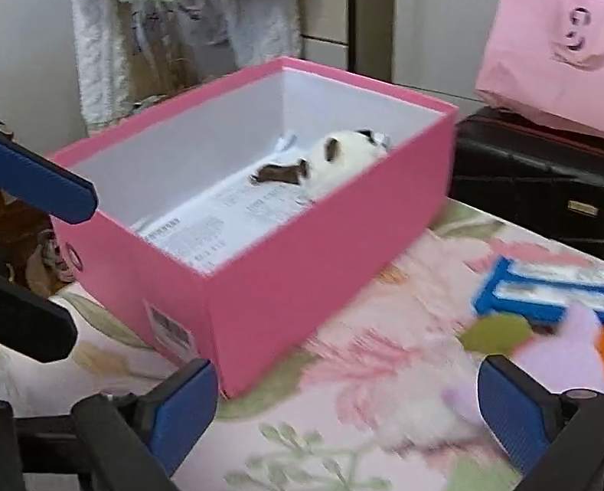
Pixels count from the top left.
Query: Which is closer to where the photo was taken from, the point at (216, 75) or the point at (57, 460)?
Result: point at (57, 460)
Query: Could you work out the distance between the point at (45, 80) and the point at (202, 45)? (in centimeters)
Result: 50
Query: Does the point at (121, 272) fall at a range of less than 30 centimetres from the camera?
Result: no
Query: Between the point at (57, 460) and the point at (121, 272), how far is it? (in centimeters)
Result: 29
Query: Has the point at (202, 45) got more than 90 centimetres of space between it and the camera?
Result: yes
